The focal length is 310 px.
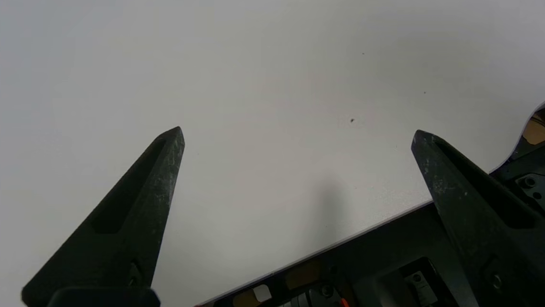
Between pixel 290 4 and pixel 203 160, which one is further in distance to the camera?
pixel 290 4

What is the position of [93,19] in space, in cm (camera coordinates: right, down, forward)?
(-16.7, -12.5, 28.4)

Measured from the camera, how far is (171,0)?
277mm

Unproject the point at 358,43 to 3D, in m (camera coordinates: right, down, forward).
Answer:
(0.064, -0.081, 0.225)

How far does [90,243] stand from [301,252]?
12.4 cm

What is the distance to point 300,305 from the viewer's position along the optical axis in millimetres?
168

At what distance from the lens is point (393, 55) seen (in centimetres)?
21.6

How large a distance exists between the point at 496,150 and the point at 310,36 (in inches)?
5.77

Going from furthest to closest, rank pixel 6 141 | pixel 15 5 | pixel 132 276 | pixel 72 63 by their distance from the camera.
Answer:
pixel 15 5
pixel 72 63
pixel 6 141
pixel 132 276

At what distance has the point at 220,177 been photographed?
201 mm

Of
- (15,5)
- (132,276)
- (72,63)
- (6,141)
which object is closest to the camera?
(132,276)

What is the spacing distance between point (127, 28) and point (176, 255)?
0.205m

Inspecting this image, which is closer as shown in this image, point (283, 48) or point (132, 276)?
point (132, 276)

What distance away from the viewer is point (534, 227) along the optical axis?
0.245ft

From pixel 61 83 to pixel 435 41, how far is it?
298mm

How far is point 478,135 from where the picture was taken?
18.4cm

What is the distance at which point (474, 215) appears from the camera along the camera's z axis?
0.084m

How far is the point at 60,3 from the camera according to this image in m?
0.303

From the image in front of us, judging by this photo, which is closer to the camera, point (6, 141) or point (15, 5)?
point (6, 141)

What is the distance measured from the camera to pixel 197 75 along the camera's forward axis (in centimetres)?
23.8

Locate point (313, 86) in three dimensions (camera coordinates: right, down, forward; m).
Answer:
(0.029, -0.047, 0.216)

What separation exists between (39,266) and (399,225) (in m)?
0.227

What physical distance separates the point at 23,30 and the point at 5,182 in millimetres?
161
